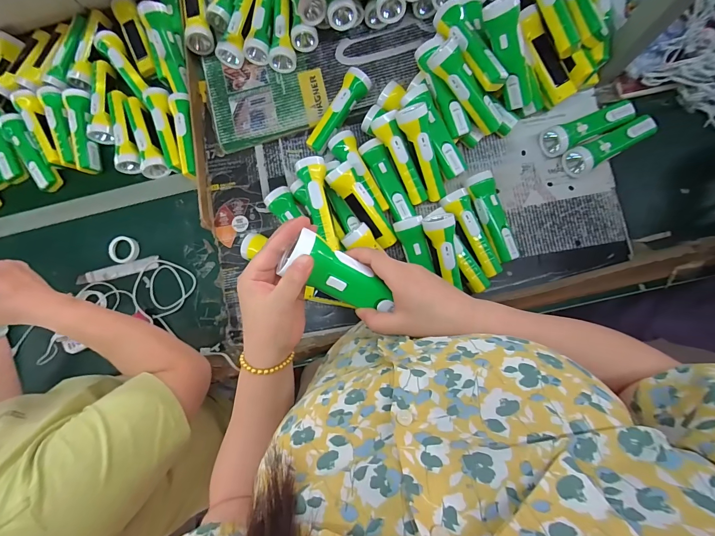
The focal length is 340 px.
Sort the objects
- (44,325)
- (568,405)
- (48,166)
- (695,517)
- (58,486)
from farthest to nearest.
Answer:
(48,166), (44,325), (58,486), (568,405), (695,517)

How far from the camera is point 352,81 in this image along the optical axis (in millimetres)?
645

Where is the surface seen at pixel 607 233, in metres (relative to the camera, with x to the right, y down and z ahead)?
(0.496, -0.068, 0.664)

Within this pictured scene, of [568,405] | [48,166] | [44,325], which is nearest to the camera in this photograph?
[568,405]

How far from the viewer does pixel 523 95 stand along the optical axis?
0.608 m

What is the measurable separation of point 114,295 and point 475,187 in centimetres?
75.8

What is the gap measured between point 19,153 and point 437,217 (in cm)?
89.6

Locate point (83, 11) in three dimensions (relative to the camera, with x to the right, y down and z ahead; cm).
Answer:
(-60.2, -56.2, 73.6)

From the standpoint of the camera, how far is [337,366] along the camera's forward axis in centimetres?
33.8

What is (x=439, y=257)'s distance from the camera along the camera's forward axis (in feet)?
1.917

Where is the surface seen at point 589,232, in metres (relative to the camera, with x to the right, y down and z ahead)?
(0.458, -0.070, 0.663)

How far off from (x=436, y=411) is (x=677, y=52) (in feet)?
2.895

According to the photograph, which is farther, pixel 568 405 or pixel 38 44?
pixel 38 44

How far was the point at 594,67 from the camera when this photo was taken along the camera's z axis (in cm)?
58.9

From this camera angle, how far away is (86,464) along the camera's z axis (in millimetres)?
365

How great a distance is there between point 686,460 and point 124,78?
1.007m

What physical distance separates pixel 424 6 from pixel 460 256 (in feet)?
1.703

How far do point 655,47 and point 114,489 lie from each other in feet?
3.624

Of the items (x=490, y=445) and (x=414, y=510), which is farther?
(x=490, y=445)

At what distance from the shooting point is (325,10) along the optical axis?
2.122 feet

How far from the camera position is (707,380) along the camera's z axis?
230 mm

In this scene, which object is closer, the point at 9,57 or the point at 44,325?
the point at 44,325

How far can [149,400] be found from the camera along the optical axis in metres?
0.443
